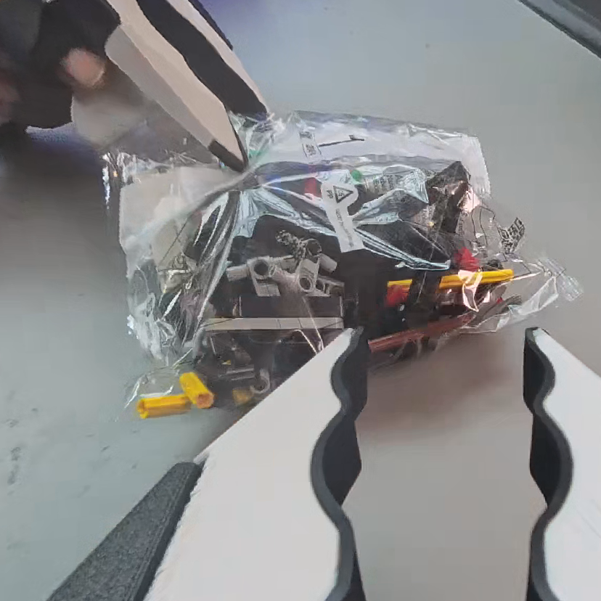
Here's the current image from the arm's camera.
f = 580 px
Question: Is the gap between the camera and point column 590, row 514 smaller than 3 cm?
[A] No [B] Yes
Answer: [A]

Question: Find the real distance, not the image one, between point column 79, row 530 and point column 361, row 16.
[A] 83.9 cm [B] 39.4 cm
Answer: [B]

Question: How far from the camera would you say point column 509, row 455 is?
[A] 75.4 cm [B] 20.3 cm [C] 39.1 cm
Answer: [B]

